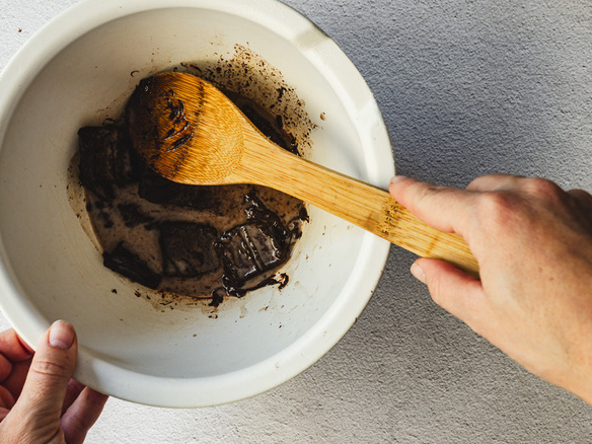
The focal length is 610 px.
does the camera sit more than 17 cm from the wooden spatula
Options: Yes | No
Yes
What distance separates the spot at pixel x=448, y=354 from the wooden spatula at x=246, y=155?
Options: 36.8 cm | 18.5 cm | 73.4 cm
18.5 cm
From the camera's point of view, is the spot at pixel x=563, y=369 or the spot at pixel x=103, y=105 farther away?
Options: the spot at pixel x=563, y=369 | the spot at pixel x=103, y=105
the spot at pixel x=103, y=105
need distance the spot at pixel x=103, y=105 to the spot at pixel x=71, y=139
Options: 2.8 cm | 0.8 cm | 1.5 cm | 0.4 cm
2.8 cm
